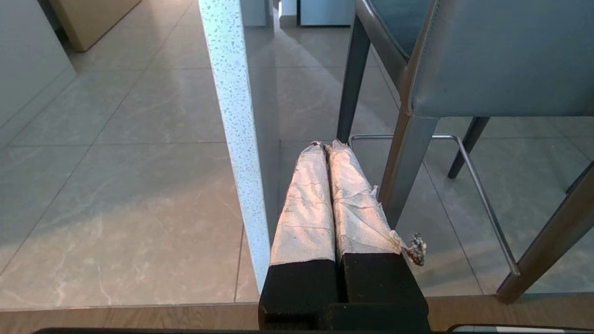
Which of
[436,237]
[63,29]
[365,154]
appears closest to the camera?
[436,237]

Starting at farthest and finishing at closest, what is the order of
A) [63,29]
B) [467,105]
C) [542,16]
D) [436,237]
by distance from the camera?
1. [63,29]
2. [436,237]
3. [467,105]
4. [542,16]

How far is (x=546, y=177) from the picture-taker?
106.2cm

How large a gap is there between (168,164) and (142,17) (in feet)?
5.410

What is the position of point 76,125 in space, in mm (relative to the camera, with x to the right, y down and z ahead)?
(-918, -173, 1285)

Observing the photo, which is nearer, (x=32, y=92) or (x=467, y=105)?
(x=467, y=105)

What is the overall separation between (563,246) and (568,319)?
0.288m

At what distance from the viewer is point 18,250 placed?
0.859 m

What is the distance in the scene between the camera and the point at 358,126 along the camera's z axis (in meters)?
1.278

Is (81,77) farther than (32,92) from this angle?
Yes

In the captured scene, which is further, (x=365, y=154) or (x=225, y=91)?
(x=365, y=154)

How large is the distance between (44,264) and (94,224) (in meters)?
0.151

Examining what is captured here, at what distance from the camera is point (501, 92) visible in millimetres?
356

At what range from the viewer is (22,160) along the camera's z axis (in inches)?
44.35

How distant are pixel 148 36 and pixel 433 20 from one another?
2090mm

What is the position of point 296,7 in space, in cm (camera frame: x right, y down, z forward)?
(-0.2, -101.0, 198.1)

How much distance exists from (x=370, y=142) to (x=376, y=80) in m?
0.491

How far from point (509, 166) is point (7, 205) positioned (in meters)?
1.689

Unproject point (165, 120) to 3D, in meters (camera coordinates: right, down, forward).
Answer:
(-0.551, -0.195, 1.306)

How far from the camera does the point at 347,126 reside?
921 millimetres

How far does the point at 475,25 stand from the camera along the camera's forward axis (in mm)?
302

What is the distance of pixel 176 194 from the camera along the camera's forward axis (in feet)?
3.308

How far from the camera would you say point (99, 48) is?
1842mm
